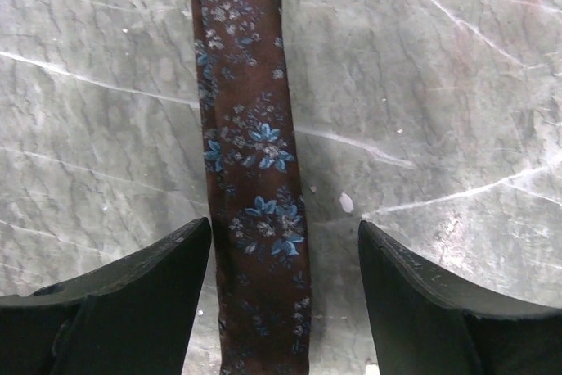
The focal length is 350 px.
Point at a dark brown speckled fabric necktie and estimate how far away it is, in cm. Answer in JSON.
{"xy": [254, 184], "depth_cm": 14.1}
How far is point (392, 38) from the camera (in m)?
0.150
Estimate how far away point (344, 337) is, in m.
0.156
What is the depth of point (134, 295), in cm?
8.1
